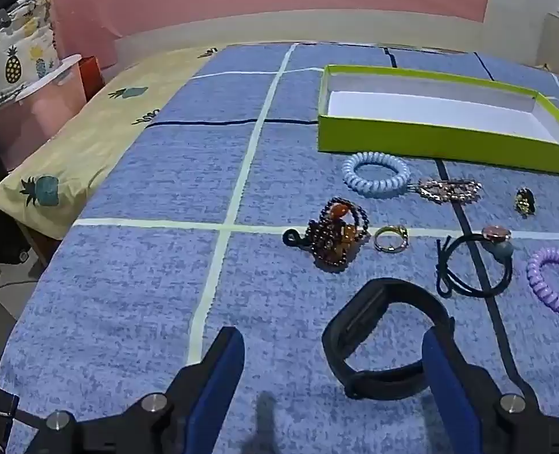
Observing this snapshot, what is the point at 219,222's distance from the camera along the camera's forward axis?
240mm

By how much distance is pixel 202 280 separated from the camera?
0.204 meters

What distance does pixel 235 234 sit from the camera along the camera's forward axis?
23.0 centimetres

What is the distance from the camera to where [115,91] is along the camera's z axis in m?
1.235

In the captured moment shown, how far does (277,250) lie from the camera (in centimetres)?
21.6

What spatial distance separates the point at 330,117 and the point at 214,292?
0.164m

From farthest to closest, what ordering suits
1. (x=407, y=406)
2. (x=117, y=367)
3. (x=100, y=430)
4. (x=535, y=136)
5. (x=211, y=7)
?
(x=211, y=7) > (x=535, y=136) > (x=117, y=367) > (x=407, y=406) > (x=100, y=430)

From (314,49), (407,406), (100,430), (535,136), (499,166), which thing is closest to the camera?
(100,430)

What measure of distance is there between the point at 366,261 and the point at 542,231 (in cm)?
14.2

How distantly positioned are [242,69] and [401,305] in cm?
42.4

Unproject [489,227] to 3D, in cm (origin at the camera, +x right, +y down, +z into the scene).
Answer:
(13.7, 0.0, 20.1)

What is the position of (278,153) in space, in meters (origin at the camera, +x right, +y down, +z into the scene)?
(-0.001, -0.063, 0.297)

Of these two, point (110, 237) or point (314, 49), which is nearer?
point (110, 237)

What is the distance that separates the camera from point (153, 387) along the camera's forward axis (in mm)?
152

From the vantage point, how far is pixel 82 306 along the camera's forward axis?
0.193m

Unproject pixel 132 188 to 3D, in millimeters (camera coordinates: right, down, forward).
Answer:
(-126, -33, 280)

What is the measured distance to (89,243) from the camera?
23.5 cm

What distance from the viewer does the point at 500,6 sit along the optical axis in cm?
107.5

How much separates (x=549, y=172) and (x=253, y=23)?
4.755 ft

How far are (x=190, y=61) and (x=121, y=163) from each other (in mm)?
1258

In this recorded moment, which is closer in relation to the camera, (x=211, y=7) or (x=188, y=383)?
(x=188, y=383)

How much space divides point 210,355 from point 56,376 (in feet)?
0.422

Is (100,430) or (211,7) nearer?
(100,430)
